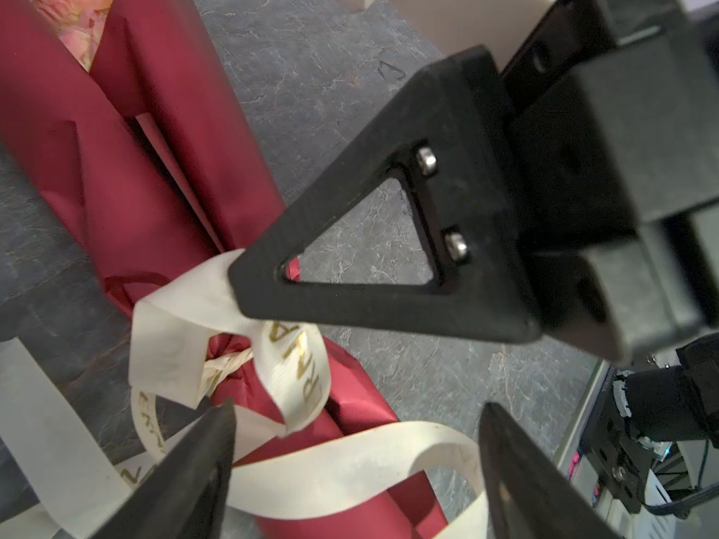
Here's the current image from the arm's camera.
> tool tip to the cream printed fabric ribbon at 58,436, distance please
Use centimeters.
17.5
